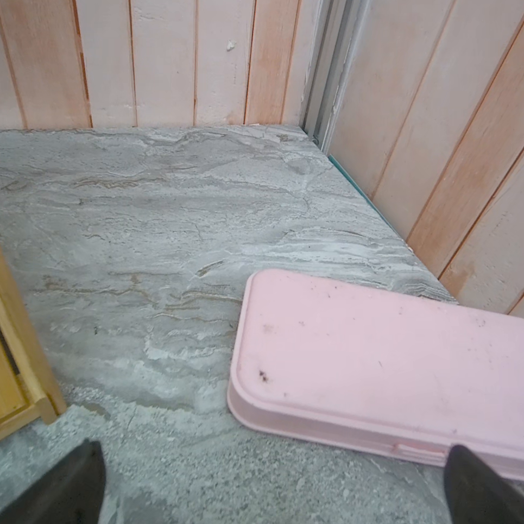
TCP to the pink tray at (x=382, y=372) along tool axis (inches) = 3.4
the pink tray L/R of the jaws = right
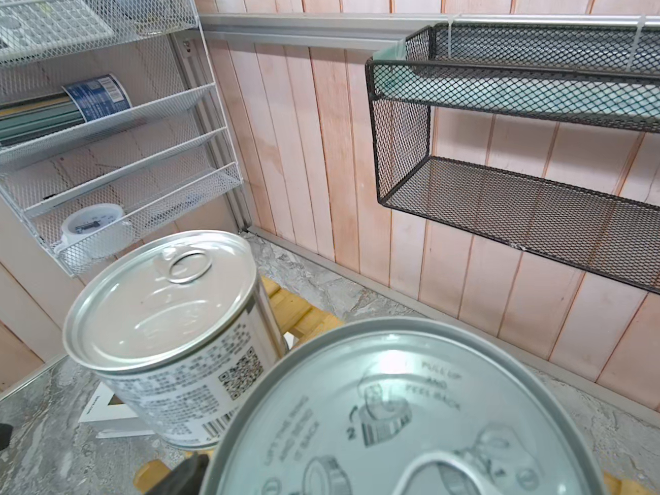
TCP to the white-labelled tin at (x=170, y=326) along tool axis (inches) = 2.0
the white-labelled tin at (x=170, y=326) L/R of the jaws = left
